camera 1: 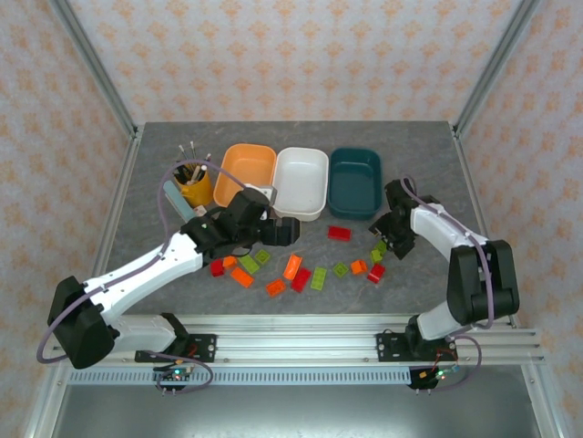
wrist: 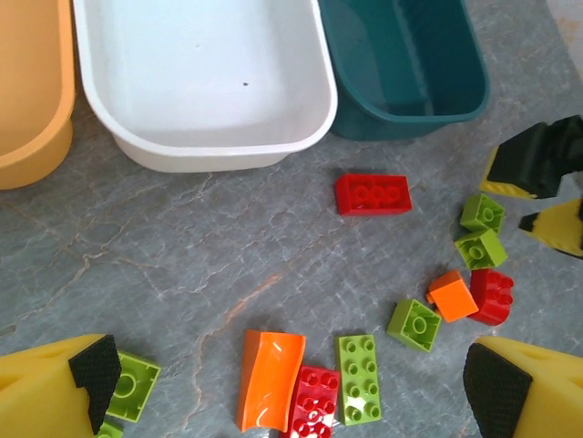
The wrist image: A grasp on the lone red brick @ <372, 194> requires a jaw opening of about 35 mm.
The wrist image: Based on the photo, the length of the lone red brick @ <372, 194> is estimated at 69 mm.
